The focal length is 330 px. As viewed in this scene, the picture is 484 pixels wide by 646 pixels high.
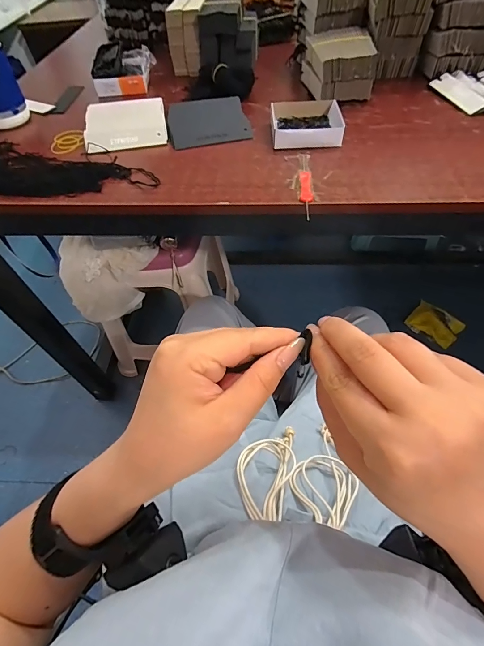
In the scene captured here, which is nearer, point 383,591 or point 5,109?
point 383,591

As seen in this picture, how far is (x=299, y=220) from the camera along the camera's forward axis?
4.498ft

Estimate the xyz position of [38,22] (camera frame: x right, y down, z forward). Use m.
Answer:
(-1.175, -1.730, 1.928)

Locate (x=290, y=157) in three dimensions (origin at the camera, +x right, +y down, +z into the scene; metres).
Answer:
(0.072, -0.245, 0.496)

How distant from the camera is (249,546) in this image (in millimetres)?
180

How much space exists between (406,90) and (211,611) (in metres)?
0.802

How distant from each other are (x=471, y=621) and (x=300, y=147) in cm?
53.6

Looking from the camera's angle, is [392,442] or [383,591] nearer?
[392,442]

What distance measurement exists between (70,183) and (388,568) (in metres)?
0.547

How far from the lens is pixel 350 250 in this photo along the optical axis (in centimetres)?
142.7

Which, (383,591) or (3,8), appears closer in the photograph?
(383,591)

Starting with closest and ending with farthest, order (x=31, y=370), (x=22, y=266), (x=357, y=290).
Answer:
(x=22, y=266) → (x=31, y=370) → (x=357, y=290)

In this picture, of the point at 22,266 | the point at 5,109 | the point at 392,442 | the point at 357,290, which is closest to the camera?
the point at 392,442

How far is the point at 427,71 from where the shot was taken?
63.3cm

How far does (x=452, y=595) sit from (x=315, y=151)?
0.520 metres

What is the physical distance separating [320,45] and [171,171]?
36.2cm

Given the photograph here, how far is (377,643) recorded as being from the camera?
0.137 meters

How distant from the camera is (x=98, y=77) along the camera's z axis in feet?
2.116

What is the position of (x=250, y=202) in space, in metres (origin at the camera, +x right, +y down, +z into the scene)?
(0.011, -0.155, 0.433)

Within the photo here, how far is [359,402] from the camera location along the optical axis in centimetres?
14.4

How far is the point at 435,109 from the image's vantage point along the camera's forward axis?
0.567 meters

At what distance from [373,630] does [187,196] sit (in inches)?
17.60

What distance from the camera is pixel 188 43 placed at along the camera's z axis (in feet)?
2.248
